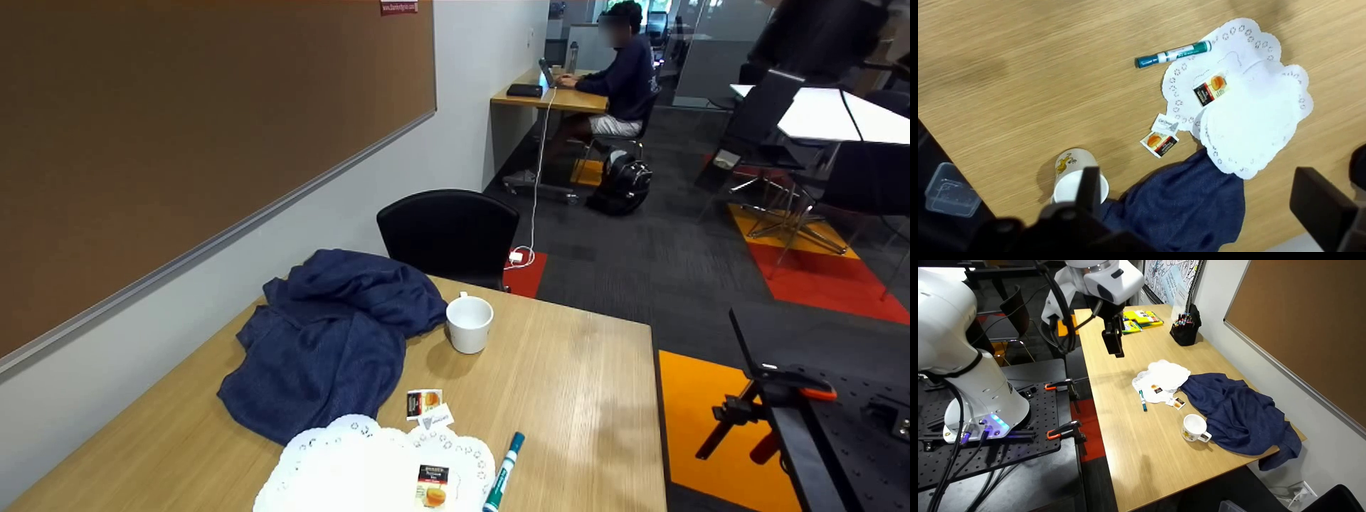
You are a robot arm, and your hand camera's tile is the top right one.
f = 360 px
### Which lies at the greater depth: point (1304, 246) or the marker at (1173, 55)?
Point (1304, 246)

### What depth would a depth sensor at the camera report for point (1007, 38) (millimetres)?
532 millimetres

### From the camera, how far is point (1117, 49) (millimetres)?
591 millimetres

